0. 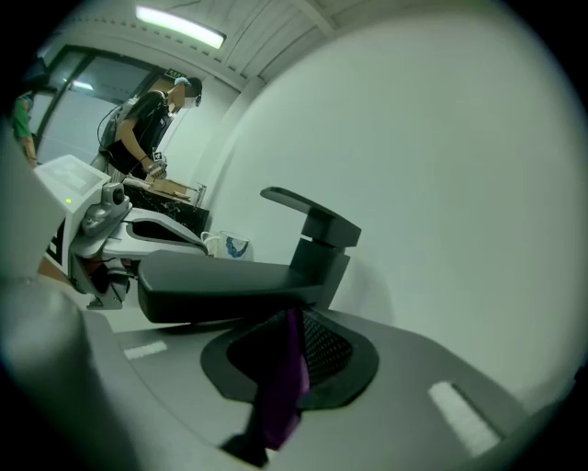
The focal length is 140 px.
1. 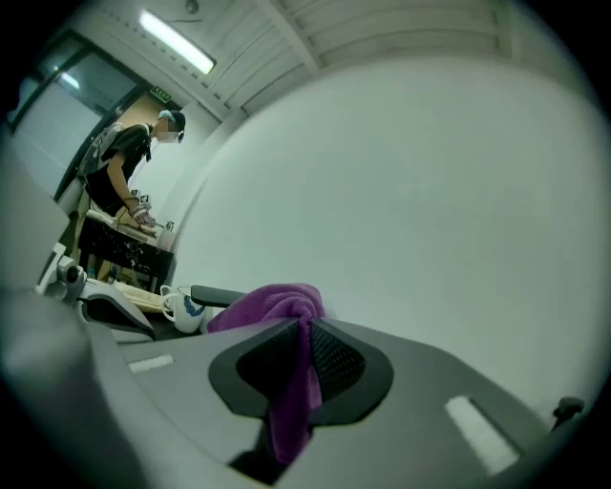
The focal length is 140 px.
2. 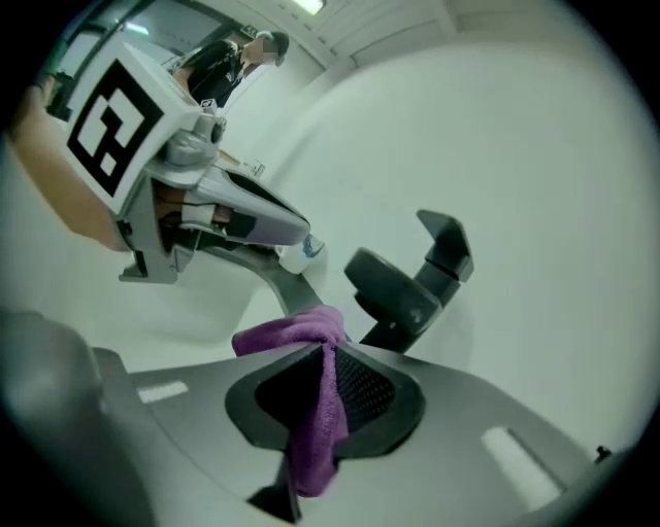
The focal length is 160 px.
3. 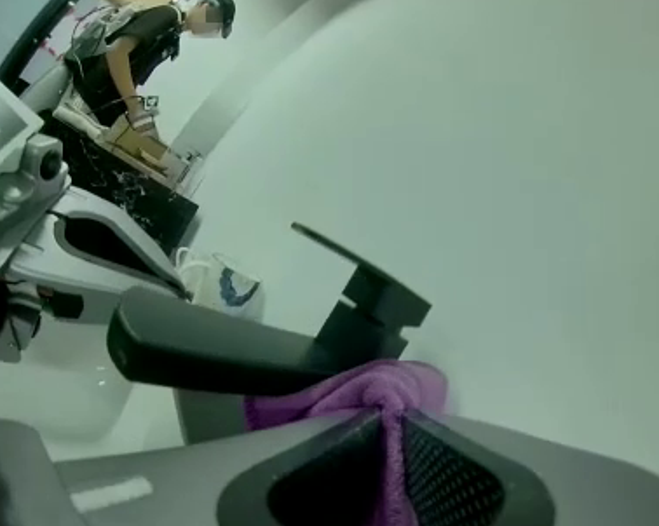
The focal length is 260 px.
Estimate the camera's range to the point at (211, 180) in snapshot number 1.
30.6 inches
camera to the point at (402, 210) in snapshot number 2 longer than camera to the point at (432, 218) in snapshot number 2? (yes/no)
yes
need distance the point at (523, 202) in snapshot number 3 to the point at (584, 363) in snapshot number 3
5.2 inches
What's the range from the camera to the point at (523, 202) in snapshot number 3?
6.8 inches
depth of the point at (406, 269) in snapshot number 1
5.1 inches
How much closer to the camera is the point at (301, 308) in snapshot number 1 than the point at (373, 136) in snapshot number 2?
10.5 inches
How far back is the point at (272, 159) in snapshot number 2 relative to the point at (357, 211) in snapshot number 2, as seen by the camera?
28.9 inches
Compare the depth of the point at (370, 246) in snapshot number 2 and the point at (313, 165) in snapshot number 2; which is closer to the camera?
the point at (370, 246) in snapshot number 2
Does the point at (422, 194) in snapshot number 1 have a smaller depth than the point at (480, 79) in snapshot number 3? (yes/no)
yes
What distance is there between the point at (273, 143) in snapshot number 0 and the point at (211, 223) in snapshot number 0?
20.0 inches
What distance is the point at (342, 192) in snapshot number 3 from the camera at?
13.8 inches
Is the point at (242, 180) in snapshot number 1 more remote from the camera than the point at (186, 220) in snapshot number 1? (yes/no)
no
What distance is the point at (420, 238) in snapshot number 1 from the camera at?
5.2 inches
